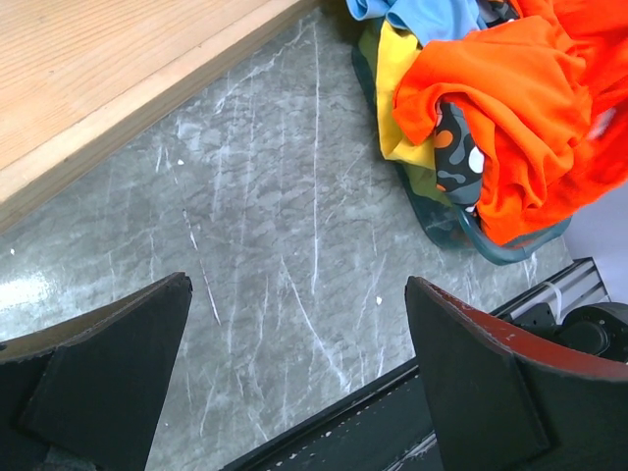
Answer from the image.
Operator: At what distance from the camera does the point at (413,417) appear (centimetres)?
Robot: 39.9
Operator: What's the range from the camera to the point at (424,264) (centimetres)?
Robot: 46.4
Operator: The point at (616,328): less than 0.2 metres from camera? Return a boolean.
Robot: false
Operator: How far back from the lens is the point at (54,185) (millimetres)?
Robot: 272
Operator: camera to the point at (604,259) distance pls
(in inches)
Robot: 25.8
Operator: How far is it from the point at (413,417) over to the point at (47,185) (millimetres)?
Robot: 390
